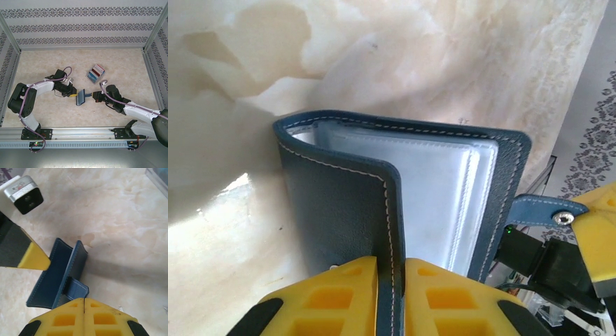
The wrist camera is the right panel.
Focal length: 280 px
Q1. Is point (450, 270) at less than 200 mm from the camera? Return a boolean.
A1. true

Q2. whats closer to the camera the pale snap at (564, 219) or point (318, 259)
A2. point (318, 259)

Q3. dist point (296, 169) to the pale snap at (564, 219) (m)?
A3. about 0.14 m

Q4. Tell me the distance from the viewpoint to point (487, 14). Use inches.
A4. about 7 in

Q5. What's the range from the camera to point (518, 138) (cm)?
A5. about 10 cm

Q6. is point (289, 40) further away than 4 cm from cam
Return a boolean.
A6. true

